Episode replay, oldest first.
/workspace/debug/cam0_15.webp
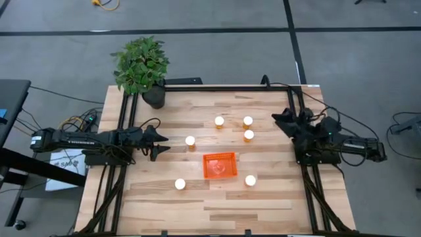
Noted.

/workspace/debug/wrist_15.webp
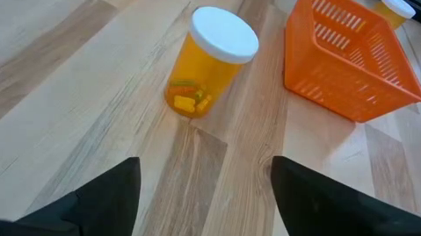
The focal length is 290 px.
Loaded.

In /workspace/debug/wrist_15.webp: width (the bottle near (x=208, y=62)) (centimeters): 3.9
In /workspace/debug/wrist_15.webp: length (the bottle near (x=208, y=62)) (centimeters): 7.6
